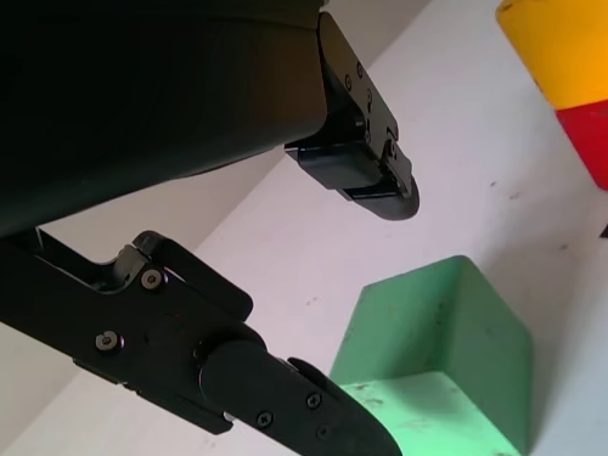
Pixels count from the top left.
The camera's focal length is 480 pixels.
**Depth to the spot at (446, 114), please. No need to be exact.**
~37 centimeters

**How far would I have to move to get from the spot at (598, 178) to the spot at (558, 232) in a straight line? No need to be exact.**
~3 centimeters

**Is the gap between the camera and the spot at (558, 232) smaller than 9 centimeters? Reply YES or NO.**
NO

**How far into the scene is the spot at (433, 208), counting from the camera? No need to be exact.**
~30 centimeters

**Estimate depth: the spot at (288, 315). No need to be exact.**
~32 centimeters

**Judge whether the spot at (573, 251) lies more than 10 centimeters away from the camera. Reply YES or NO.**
YES

